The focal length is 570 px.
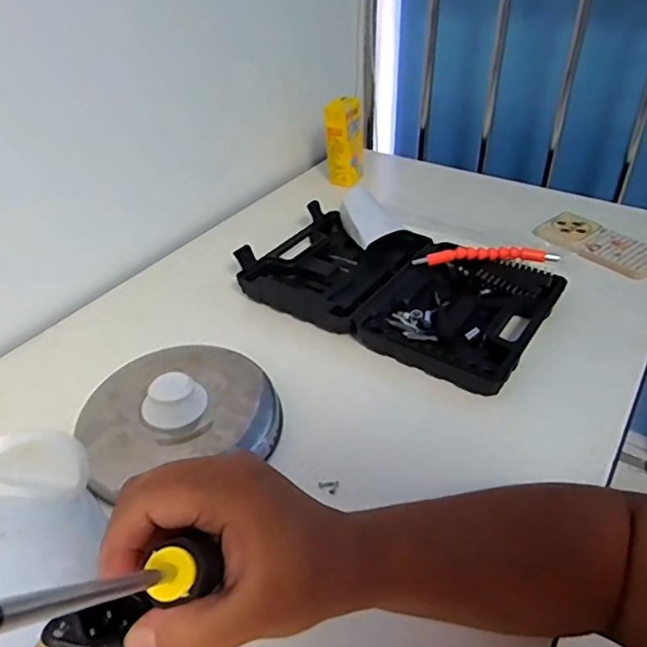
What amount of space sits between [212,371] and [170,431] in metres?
0.072

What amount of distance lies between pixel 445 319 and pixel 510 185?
1.457 ft

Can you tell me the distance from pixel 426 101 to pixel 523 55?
223mm

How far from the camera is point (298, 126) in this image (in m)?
1.016

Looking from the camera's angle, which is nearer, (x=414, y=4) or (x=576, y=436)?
(x=576, y=436)

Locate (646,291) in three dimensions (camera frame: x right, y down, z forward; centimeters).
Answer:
(40.7, -4.0, 70.2)

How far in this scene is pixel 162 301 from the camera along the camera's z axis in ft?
2.401

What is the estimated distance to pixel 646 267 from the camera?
0.721m

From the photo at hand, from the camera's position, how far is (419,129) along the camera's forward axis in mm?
1137

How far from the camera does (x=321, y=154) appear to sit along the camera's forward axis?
1.061 m

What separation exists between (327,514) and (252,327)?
0.424 metres

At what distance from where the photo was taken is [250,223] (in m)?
0.838

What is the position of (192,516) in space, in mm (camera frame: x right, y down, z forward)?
(-52, 77, 228)

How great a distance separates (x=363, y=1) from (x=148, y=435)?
88.1cm

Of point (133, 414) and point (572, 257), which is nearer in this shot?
point (133, 414)

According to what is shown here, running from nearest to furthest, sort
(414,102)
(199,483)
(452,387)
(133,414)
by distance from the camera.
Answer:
(199,483) → (133,414) → (452,387) → (414,102)

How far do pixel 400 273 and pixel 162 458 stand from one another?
36.3 centimetres

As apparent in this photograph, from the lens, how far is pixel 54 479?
0.286 m

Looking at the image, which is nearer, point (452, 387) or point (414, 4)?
point (452, 387)

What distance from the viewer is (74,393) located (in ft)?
1.920

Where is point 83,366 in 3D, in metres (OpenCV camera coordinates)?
(-0.262, 0.046, 0.626)

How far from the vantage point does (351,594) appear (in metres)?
0.252

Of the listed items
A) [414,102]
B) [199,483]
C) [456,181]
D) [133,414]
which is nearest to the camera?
[199,483]
